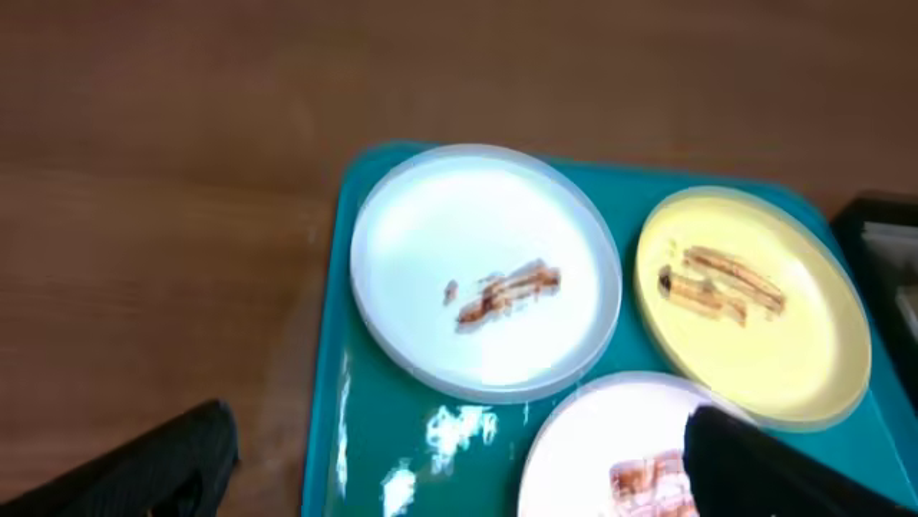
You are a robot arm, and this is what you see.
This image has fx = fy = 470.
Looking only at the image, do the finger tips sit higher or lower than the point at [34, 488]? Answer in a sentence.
In the image, the finger tips appear higher than the point at [34, 488].

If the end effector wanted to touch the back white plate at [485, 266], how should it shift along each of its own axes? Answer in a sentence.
The gripper should go 1.7 cm right, 7.7 cm down and 22.4 cm forward.

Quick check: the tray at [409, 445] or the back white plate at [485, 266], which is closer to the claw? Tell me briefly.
Looks like the tray.

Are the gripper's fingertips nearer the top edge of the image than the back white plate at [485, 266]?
No.

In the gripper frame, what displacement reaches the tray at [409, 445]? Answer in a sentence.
Measured from the fingertips in the gripper's frame, the tray at [409, 445] lies 3.0 cm left, 14.3 cm down and 12.4 cm forward.

